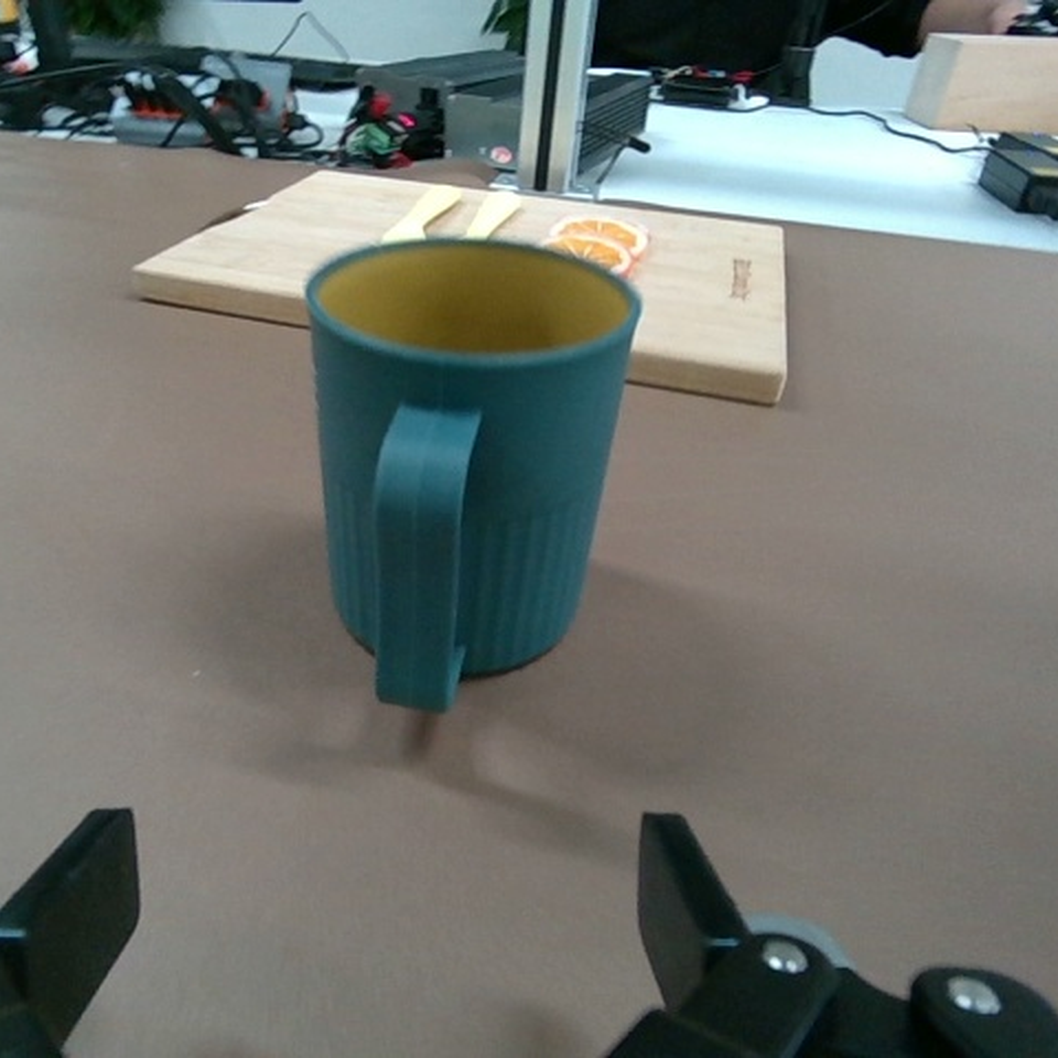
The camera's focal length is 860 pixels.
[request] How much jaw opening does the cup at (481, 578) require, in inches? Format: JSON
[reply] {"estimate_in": 3}
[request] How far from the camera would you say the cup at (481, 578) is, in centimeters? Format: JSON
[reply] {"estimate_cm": 21}
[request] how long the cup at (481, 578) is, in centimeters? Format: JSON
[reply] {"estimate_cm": 12}
